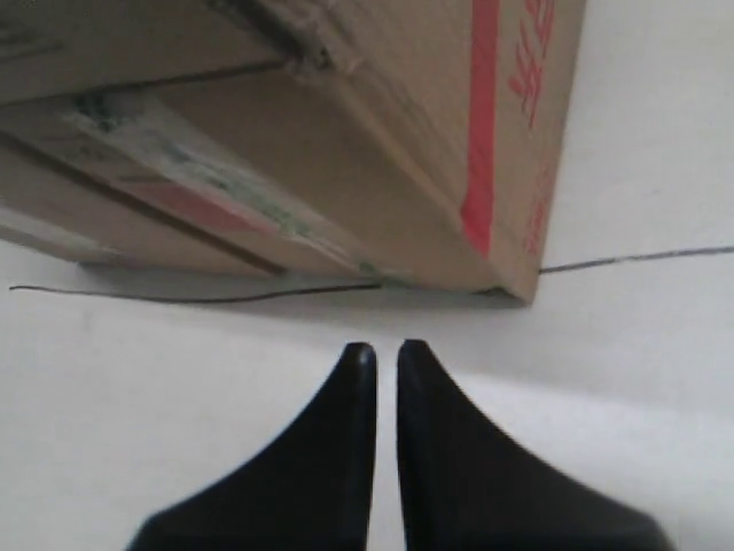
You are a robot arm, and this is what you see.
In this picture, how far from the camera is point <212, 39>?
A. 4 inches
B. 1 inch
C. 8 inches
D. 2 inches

A

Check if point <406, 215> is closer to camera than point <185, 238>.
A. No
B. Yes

B

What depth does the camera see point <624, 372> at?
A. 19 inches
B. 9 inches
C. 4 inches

B

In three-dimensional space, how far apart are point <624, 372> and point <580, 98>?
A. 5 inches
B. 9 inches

A

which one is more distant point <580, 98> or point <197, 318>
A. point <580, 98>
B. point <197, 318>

B

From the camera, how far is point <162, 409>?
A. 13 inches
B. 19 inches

A

